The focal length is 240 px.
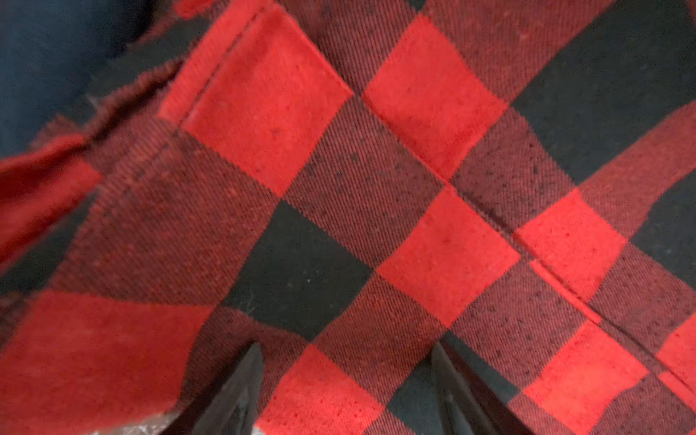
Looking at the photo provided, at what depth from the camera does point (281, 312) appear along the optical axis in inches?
3.24

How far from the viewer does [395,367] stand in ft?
0.302

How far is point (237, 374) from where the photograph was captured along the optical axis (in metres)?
0.075

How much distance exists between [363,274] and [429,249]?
0.023 meters

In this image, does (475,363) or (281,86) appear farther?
(475,363)

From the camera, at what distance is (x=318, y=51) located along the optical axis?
0.213ft

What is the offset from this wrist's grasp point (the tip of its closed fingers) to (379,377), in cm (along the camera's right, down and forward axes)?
(1.3, 0.6, -0.2)

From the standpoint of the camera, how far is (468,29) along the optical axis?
0.067 m

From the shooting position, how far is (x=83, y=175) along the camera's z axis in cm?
6.2

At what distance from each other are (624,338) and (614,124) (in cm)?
7.9

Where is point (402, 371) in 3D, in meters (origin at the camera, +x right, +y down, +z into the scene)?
(0.021, 0.055, 0.093)

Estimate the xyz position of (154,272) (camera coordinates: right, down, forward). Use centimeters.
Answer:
(-5.5, 1.5, 7.0)

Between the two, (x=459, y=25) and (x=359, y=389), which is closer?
(x=459, y=25)

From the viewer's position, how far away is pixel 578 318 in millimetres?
92

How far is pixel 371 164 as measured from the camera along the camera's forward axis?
0.242 feet

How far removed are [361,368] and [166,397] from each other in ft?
0.217

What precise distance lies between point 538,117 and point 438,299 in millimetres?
63

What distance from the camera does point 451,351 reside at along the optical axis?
84mm

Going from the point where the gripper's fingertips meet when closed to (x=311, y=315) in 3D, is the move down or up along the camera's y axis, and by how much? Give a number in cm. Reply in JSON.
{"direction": "up", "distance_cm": 1.9}

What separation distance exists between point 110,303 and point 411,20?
11.0 cm

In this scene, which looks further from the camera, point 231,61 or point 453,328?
point 453,328

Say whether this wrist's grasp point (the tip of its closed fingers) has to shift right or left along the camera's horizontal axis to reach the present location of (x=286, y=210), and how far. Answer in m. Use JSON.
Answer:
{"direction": "left", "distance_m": 0.018}

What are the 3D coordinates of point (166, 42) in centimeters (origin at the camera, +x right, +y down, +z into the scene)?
(-4.4, -4.0, 5.9)

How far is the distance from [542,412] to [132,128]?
167 millimetres

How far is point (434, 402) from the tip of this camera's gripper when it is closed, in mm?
39
